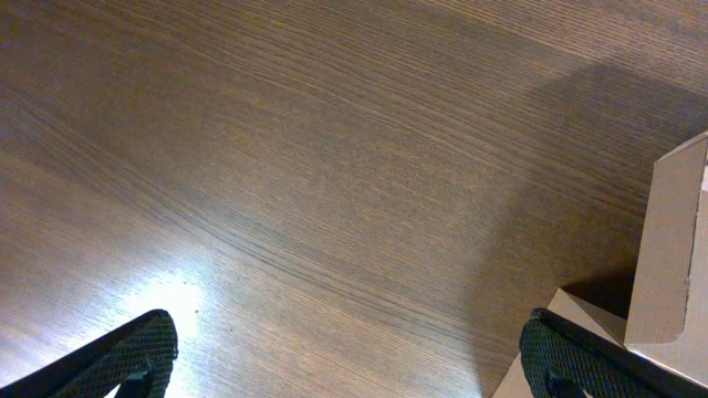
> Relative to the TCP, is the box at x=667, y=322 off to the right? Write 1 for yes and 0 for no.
1
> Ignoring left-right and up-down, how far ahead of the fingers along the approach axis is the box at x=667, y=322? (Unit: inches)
~2.7 inches.
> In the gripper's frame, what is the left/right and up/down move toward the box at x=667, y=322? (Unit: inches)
Right: 6.5 inches and down: 2.7 inches.
